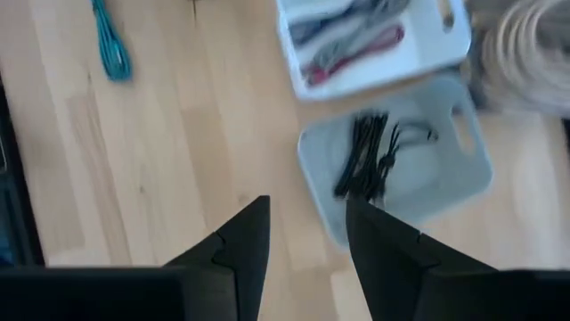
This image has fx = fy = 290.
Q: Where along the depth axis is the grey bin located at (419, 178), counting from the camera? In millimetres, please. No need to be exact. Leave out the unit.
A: 388
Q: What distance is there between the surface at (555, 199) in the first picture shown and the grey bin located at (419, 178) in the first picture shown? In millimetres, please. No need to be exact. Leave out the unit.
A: 214
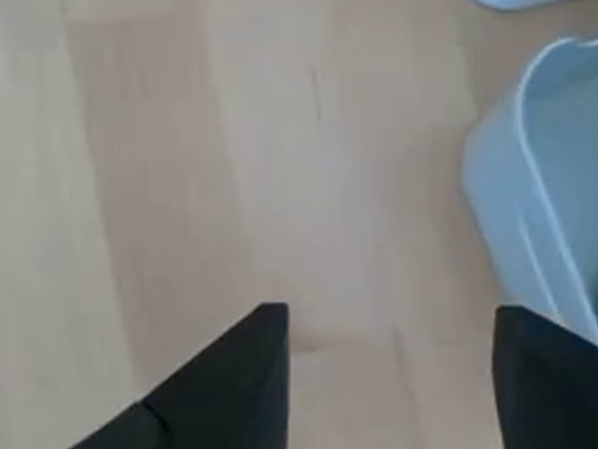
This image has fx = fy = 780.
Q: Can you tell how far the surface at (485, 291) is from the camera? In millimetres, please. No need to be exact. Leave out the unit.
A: 286
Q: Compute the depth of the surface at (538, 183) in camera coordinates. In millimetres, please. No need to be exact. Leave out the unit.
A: 210
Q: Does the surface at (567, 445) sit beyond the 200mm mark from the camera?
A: No
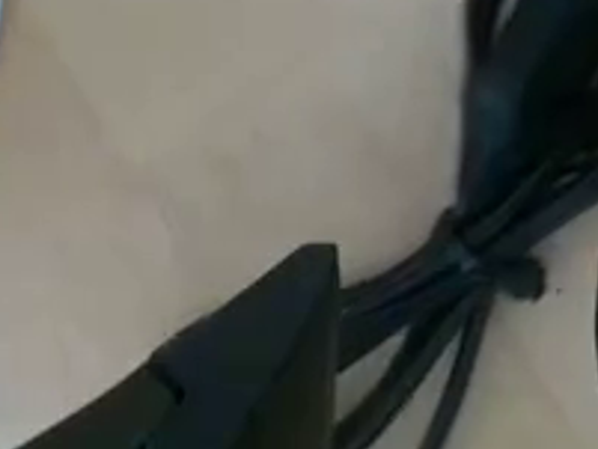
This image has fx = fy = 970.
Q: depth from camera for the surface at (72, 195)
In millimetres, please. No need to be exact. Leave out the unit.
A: 183
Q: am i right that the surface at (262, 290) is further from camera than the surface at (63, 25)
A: No
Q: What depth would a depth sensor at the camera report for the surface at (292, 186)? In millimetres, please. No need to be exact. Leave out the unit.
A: 163
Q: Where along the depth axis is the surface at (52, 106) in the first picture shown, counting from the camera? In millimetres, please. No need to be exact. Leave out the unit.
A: 340
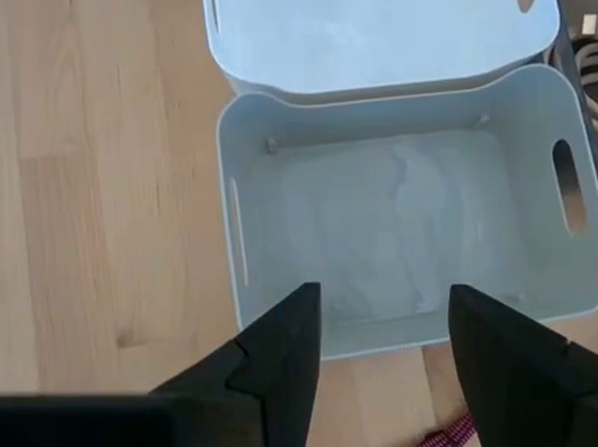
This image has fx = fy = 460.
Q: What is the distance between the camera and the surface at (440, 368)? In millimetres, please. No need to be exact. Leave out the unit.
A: 291
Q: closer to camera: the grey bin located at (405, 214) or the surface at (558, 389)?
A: surface at (558, 389)
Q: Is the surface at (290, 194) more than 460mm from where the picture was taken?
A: No
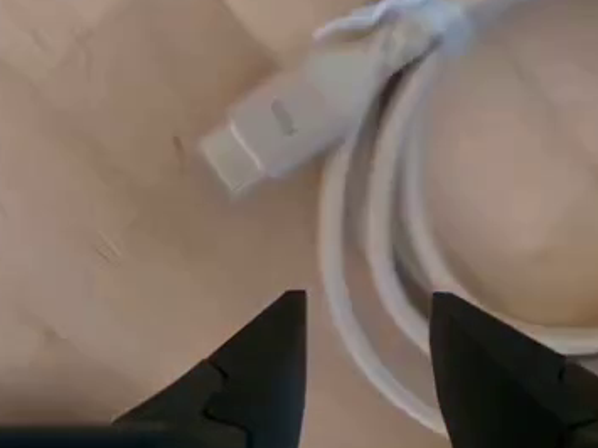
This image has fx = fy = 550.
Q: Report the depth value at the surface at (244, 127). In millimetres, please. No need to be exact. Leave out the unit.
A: 140
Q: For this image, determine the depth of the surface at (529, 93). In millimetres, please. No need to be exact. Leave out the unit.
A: 145
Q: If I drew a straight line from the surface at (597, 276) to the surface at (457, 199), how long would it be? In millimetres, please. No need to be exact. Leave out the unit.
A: 53
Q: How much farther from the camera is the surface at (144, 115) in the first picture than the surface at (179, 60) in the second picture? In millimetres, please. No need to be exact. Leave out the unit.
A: 70
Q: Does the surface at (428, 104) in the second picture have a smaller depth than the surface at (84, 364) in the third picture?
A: No
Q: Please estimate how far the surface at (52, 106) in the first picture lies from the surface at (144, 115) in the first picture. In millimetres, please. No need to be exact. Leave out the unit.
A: 105
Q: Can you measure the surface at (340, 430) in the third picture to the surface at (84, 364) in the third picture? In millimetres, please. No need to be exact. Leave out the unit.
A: 54
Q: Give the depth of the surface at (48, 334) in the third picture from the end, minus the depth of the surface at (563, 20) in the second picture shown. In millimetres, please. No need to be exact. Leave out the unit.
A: -104
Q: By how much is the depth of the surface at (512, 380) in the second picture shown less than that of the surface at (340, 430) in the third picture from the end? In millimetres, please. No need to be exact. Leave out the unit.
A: 69
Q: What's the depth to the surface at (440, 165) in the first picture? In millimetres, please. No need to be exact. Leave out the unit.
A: 385
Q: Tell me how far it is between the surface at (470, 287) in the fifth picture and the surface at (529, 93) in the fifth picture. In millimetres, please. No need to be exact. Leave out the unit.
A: 56
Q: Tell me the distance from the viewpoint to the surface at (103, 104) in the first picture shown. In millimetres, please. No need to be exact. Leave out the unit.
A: 346
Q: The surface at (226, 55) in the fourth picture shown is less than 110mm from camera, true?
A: No
